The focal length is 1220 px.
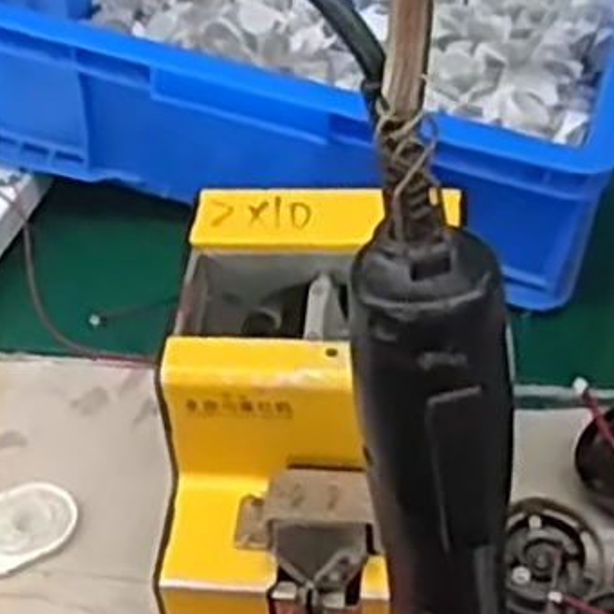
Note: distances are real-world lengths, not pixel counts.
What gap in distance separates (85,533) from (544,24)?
47.6cm

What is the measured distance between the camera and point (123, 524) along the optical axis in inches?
24.49

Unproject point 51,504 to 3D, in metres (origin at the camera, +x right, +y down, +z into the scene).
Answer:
(-0.133, 0.103, 0.626)

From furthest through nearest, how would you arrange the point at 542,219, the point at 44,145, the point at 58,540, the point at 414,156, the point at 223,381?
the point at 44,145, the point at 542,219, the point at 58,540, the point at 223,381, the point at 414,156

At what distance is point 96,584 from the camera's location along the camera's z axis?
593 millimetres

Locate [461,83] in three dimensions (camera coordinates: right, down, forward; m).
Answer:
(0.101, -0.147, 0.815)

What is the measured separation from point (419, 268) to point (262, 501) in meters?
0.238

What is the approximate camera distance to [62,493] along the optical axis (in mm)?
632

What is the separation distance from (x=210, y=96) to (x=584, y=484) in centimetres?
30.5

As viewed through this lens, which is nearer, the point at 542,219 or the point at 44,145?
the point at 542,219

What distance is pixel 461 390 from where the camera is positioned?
29.6 cm

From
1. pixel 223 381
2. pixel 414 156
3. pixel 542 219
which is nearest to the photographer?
pixel 414 156

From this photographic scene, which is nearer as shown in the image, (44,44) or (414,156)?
(414,156)

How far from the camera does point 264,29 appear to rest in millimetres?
882

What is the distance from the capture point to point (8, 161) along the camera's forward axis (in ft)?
2.600

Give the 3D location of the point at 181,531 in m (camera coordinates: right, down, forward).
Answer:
(-0.054, 0.096, 0.518)

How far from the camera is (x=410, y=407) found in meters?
0.300

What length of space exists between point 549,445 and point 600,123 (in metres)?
0.184

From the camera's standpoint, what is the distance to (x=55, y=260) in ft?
2.583

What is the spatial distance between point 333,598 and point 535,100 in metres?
0.344

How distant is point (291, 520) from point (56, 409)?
0.733ft

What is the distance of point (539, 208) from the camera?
0.699 metres
